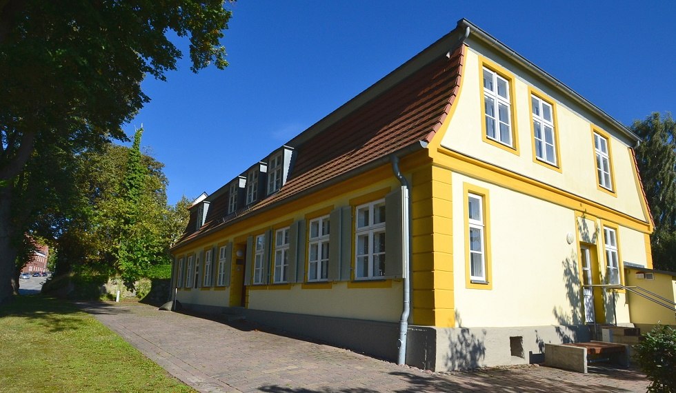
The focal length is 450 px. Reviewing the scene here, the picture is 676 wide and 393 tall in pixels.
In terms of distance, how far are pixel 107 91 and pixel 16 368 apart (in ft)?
20.6

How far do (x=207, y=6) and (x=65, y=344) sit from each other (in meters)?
8.08

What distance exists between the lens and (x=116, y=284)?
3002cm

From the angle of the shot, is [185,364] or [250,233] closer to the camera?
[185,364]

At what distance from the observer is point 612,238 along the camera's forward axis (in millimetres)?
12688

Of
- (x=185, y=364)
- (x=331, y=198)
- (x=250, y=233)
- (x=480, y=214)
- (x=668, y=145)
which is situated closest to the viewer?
(x=185, y=364)

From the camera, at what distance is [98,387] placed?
220 inches

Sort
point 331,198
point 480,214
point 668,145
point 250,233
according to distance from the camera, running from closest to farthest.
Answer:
point 480,214 < point 331,198 < point 250,233 < point 668,145

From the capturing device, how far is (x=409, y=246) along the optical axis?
827cm

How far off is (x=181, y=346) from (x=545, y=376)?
6.75 meters

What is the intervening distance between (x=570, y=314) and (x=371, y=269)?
482 cm

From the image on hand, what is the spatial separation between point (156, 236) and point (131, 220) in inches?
76.8

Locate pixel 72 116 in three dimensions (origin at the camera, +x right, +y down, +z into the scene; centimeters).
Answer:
(-842, -253, 1443)

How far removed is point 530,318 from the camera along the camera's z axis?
9195 millimetres

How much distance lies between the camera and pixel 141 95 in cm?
1308

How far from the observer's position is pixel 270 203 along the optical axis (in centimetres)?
1340

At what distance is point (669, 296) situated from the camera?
11.1 metres

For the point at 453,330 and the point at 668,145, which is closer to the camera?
the point at 453,330

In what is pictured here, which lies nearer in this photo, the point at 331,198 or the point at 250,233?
the point at 331,198

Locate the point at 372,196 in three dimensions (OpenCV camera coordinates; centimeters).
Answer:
(72, -1, 945)

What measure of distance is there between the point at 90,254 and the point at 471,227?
2926 cm

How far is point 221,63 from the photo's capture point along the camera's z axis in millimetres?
12383

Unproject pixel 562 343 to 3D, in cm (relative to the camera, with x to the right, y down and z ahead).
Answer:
(482, 315, 977)
